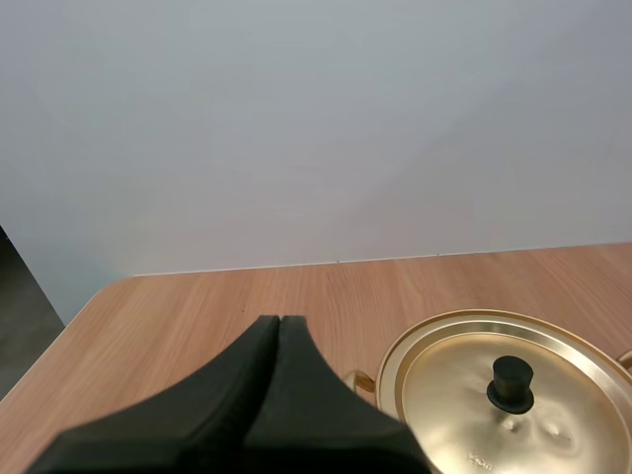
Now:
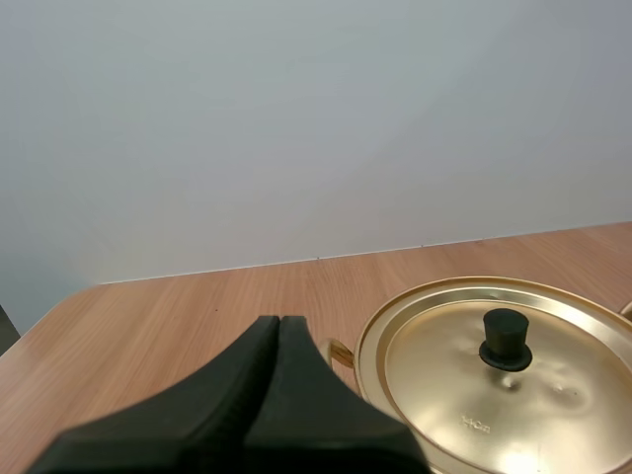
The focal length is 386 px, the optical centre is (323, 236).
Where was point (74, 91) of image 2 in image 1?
[113, 101]
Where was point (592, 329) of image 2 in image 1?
[592, 373]
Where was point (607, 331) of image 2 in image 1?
[605, 377]
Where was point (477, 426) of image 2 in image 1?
[481, 462]
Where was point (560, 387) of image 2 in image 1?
[556, 431]
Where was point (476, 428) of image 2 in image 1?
[480, 464]
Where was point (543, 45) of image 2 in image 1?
[573, 71]
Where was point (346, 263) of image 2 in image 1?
[364, 268]
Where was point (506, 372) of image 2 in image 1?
[509, 414]
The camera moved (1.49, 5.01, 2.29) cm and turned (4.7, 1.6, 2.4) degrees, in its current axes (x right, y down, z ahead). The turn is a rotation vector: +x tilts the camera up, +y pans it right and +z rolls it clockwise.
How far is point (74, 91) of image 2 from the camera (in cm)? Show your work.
Same point in image 1: (113, 101)
Lens distortion: small
With the camera's turn undone = (113, 101) rotated by (-4.7, -1.6, -2.4) degrees = (99, 143)
Shift in y = 143 - 91 = 52 px
Pixels from centre = 143 - 236 = -93 px
Depth = (focal length · move down - pixels from centre · move ahead) / shift = (386 · 5.01 - (-93) · 2.29) / 52 = (1933.86 - (-212.97)) / 52 = 2146.83 / 52 = 41.3 cm
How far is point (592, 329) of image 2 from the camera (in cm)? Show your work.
Same point in image 1: (592, 373)
Lens distortion: small
With the camera's turn undone = (592, 373) rotated by (-4.7, -1.6, -2.4) degrees = (591, 395)
Shift in y = 395 - 329 = 66 px
Pixels from centre = 395 - 236 = 159 px
Depth = (focal length · move down - pixels from centre · move ahead) / shift = (386 · 5.01 - 159 · 2.29) / 66 = (1933.86 - 364.11) / 66 = 1569.75 / 66 = 23.8 cm
